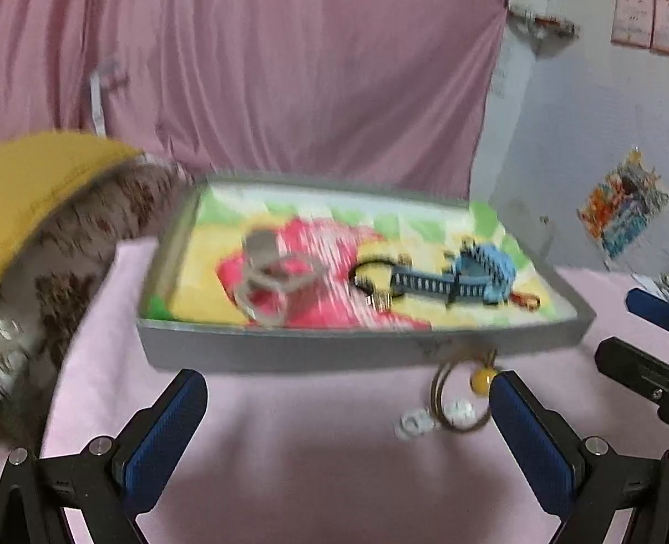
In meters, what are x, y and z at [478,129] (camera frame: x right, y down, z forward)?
(0.614, -0.620, 1.287)

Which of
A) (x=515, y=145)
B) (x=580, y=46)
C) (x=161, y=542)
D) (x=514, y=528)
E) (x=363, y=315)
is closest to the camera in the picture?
(x=161, y=542)

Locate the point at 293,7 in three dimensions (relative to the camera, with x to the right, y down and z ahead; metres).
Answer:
(-0.152, -0.906, 0.906)

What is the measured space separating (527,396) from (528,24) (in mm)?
1672

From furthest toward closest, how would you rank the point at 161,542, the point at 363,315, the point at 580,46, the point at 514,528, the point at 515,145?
the point at 515,145, the point at 580,46, the point at 363,315, the point at 514,528, the point at 161,542

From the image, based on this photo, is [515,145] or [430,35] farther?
[515,145]

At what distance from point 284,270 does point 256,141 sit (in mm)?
1120

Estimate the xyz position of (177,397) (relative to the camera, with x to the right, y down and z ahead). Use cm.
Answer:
(-4.7, 3.7, 9.0)

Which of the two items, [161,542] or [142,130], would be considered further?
[142,130]

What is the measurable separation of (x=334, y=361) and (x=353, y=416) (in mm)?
32

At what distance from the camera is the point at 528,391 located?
3.44 inches

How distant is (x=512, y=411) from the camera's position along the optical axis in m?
0.087

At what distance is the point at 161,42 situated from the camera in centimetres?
89.5

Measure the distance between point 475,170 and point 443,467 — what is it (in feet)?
5.001

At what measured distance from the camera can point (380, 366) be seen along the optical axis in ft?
0.645

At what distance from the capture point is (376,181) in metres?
1.358

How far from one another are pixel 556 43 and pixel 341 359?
1.640 m

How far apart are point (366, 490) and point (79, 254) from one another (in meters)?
0.539

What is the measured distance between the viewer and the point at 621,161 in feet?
2.655

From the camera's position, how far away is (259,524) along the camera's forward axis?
0.371 ft

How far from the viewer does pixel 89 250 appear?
1.512 feet

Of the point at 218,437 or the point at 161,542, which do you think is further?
the point at 218,437

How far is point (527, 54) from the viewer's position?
3.698 feet
